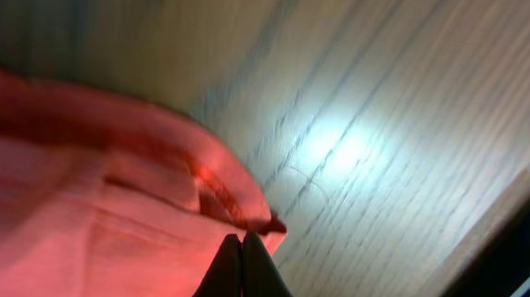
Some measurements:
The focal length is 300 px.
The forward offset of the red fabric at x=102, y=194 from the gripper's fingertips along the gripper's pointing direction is 2.6 centimetres.
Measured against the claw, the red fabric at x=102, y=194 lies left.
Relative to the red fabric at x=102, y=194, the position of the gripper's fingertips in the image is lower.
